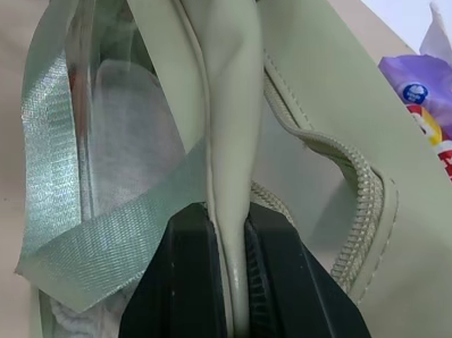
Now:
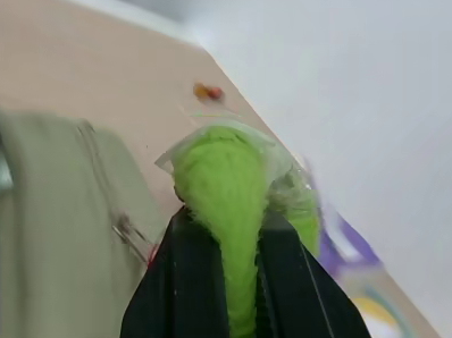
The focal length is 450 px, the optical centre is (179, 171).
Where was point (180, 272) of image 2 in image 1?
on the gripper
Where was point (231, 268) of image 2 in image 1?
moved
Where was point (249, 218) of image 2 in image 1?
moved
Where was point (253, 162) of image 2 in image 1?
moved
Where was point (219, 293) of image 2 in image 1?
on the gripper
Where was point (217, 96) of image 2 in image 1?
out of view
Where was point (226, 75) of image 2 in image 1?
out of view
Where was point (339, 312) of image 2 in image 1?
on the gripper
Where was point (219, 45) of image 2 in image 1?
out of view
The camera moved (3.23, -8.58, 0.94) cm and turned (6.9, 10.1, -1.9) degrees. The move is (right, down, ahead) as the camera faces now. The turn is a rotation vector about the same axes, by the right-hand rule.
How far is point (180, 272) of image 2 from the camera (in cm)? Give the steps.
Same point in image 1: it moves with the camera, so can't triangulate
Estimated depth ≈ 6.5 cm
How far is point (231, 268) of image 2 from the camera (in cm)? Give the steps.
Same point in image 1: it moved, so can't triangulate
Estimated depth ≈ 7.0 cm
